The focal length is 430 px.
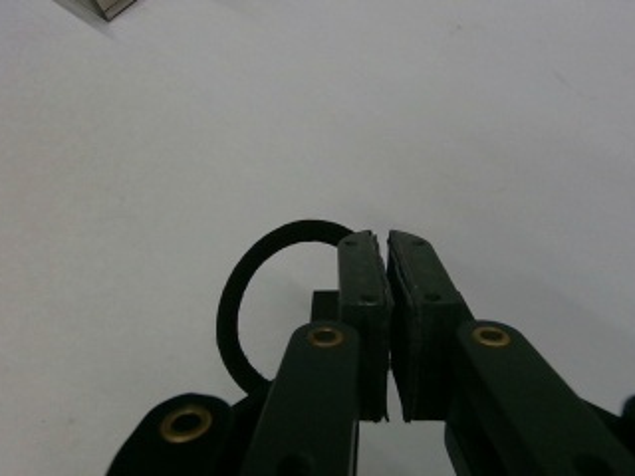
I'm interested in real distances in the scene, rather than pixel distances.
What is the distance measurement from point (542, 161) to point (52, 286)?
20.6 centimetres

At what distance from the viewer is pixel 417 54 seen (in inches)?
8.46

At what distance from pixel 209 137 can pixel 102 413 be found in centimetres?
11.8

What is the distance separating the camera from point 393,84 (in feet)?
0.678

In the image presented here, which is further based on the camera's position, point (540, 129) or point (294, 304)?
point (540, 129)

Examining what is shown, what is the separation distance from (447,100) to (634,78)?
9.4 cm

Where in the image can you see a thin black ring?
[306, 229]

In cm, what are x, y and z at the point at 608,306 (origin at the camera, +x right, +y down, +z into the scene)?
(10.7, 2.5, 15.1)

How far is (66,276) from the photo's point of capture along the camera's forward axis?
0.561 feet

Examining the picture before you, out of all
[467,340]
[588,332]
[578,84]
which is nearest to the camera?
[467,340]

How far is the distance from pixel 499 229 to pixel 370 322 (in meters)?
0.114

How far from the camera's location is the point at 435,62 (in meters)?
0.212

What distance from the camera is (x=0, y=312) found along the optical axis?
0.166 m

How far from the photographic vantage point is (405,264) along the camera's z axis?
0.285 ft

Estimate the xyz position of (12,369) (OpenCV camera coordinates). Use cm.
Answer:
(-10.6, 4.6, 15.6)

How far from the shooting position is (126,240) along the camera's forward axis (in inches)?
6.95

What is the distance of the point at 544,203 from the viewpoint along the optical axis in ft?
0.564

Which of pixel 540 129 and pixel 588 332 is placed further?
pixel 540 129
